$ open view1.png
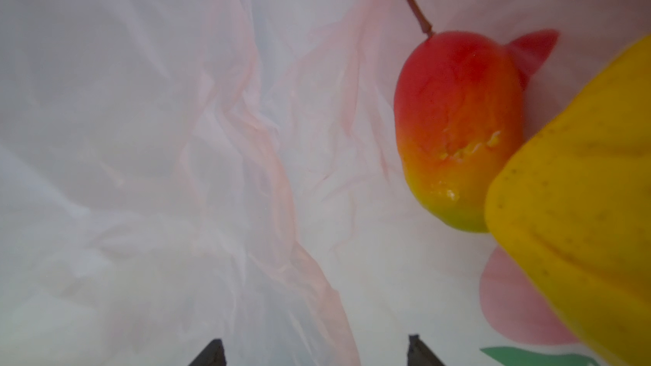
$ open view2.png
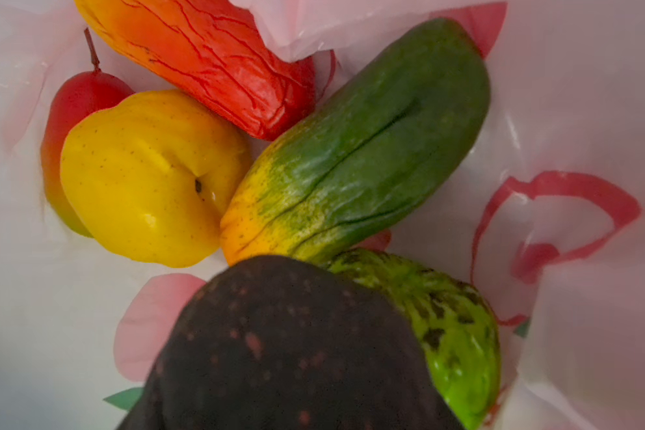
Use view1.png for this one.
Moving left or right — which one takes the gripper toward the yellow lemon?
right
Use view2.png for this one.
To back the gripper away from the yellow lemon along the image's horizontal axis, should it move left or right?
right
